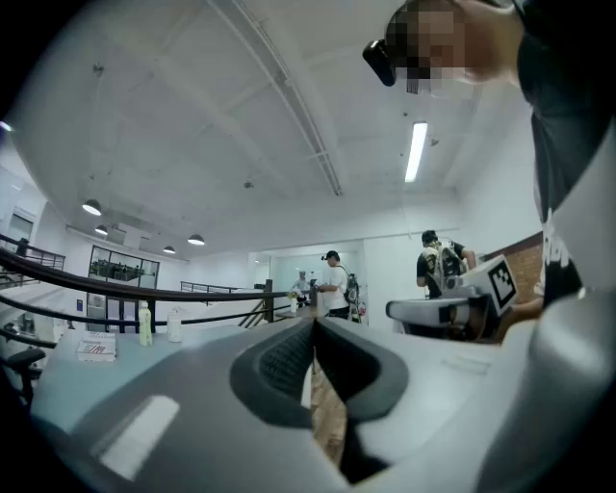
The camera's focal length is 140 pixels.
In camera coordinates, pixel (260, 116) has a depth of 188cm.
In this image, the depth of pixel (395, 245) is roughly 325cm.
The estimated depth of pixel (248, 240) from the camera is 462cm.
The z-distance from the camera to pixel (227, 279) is 481cm.
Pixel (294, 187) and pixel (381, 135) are 253cm apart.
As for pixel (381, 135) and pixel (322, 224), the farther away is pixel (322, 224).
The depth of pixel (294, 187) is 389cm.
